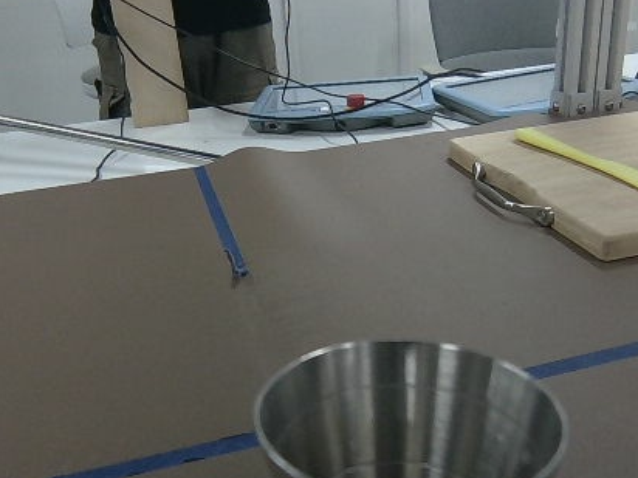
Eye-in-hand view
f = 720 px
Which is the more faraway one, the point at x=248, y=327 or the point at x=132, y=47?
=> The point at x=132, y=47
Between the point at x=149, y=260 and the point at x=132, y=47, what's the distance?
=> Approximately 792 millimeters
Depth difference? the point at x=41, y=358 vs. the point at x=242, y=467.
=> Approximately 90 millimeters
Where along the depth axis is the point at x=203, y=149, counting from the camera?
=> Approximately 1099 millimeters
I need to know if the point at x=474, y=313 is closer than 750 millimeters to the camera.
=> Yes
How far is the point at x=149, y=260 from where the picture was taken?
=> Approximately 488 millimeters
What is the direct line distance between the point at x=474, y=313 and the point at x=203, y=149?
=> Approximately 772 millimeters
